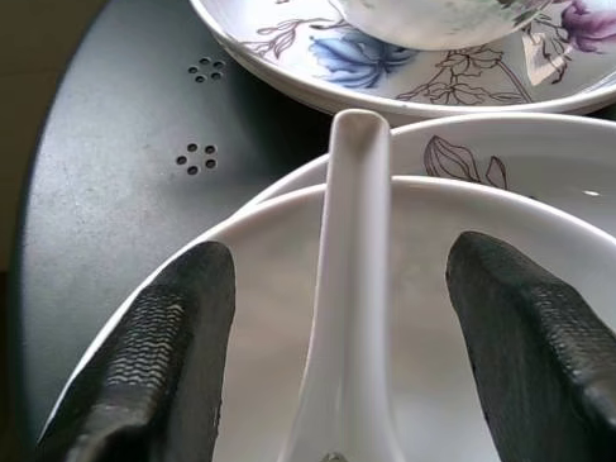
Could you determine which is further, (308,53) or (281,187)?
(308,53)

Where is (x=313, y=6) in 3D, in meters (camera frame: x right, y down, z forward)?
(0.002, -0.102, 0.230)

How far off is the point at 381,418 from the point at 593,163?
0.10 m

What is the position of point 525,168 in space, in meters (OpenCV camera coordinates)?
(0.065, -0.019, 0.154)

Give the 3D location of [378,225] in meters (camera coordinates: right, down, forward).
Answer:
(0.015, -0.001, 0.111)

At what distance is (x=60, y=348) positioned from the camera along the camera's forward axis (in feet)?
0.51

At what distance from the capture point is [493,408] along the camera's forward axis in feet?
0.28

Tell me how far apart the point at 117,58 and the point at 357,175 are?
16.7 cm

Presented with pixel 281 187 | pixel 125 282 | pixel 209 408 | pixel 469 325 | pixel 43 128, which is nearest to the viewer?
pixel 209 408

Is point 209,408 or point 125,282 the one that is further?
point 125,282

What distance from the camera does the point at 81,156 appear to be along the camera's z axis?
0.20m

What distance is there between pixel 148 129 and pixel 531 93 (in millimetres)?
152

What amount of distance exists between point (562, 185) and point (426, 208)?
5.2cm

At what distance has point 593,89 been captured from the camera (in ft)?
0.61

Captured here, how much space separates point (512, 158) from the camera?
153 millimetres

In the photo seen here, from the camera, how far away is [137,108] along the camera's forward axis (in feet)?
0.70

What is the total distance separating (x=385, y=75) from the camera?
8.14 inches

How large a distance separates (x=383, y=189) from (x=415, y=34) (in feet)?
0.34

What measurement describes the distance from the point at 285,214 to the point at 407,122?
0.05 metres

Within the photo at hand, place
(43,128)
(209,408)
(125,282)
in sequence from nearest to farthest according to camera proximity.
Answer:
(209,408)
(125,282)
(43,128)

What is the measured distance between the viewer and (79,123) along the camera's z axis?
20.9 centimetres

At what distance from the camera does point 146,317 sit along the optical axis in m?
0.07
